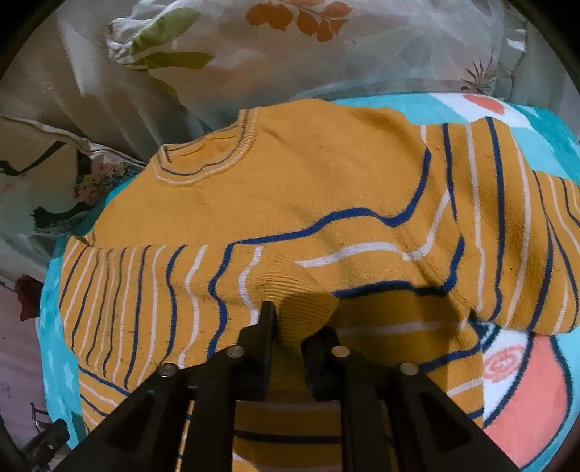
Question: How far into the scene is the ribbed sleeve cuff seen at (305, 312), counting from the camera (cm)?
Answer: It's 10.6 centimeters away.

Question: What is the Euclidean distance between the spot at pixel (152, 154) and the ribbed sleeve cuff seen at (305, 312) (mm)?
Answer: Somewhere around 358 millimeters.

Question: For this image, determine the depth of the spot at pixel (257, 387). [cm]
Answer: 6.9 centimeters from the camera.

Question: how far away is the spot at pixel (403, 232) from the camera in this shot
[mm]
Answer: 110 millimeters, roughly.

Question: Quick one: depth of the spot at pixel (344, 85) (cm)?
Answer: It's 17.3 centimeters away.

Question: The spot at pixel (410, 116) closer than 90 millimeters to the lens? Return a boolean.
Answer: false

